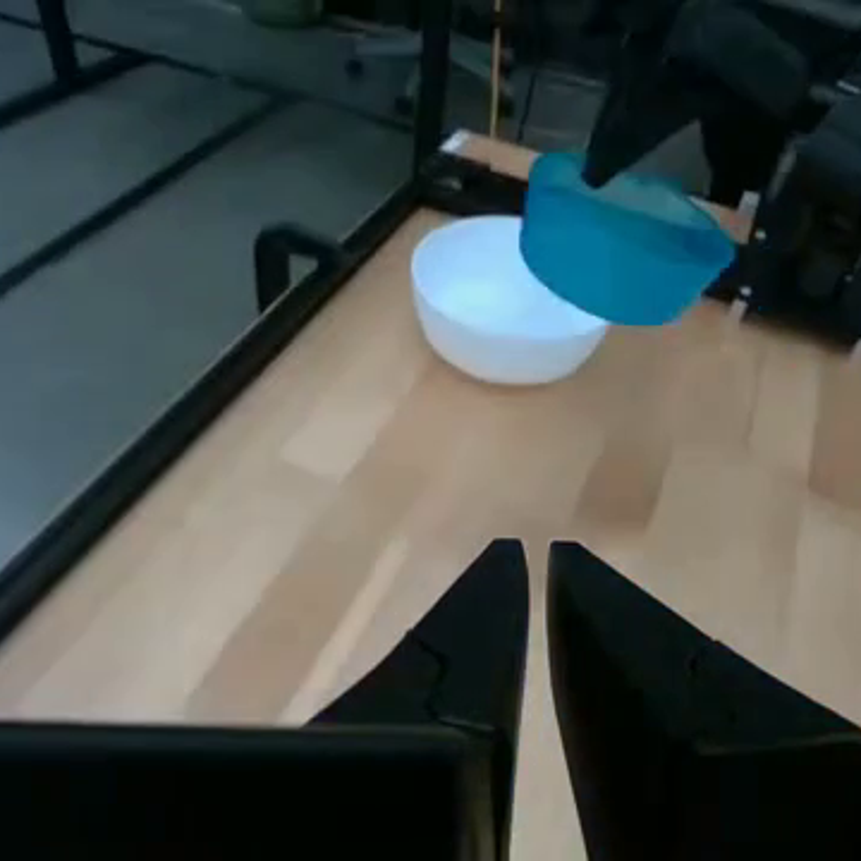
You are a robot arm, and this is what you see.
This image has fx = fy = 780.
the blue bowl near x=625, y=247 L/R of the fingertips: right
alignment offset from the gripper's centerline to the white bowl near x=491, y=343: right: 0.011m, then down: 0.066m
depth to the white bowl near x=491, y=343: 0.538m
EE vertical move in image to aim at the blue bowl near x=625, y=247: up
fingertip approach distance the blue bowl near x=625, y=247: 0.312m
